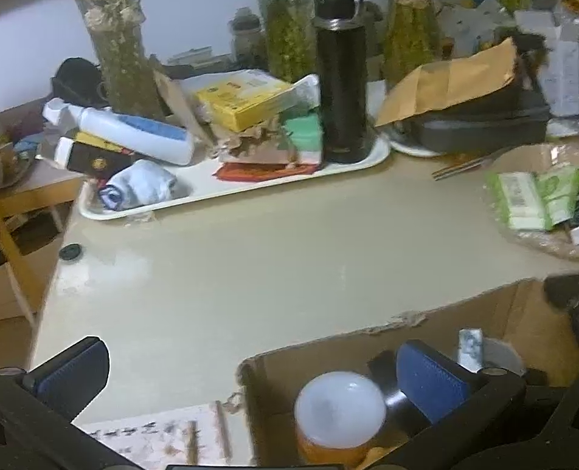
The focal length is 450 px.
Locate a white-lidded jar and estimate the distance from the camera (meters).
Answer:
(339,411), 0.252 meters

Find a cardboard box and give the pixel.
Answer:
[385,342]

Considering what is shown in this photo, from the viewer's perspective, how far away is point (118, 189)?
51.9 cm

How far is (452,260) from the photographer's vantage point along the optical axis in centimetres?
44.1

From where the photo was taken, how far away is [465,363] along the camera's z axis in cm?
27.1

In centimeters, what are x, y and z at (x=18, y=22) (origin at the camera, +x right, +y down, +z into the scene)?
(-70.6, -57.4, 94.5)

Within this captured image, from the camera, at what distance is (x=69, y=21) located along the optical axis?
993 millimetres

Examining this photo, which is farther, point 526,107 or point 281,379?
point 526,107

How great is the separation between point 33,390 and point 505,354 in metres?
0.290

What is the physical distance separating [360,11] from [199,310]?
1.231 feet

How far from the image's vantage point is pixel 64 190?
2.785 feet

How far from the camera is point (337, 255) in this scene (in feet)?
1.521

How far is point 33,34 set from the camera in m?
0.980

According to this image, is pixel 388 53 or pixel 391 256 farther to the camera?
pixel 388 53

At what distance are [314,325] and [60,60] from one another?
105.8 centimetres

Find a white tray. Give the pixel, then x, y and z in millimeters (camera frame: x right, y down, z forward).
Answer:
(221, 188), at (-87, -60, 576)

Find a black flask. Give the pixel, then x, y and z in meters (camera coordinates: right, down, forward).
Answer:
(339,72), at (0.064, -0.202, 0.536)

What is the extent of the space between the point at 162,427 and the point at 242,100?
1.306 ft

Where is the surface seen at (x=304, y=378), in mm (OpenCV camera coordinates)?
(11, 97, 295)

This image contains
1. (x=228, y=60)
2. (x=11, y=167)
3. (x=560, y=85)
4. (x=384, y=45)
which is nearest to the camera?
(x=560, y=85)

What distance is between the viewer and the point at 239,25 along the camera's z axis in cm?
94.4

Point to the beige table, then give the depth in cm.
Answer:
[288, 260], 46.5 cm
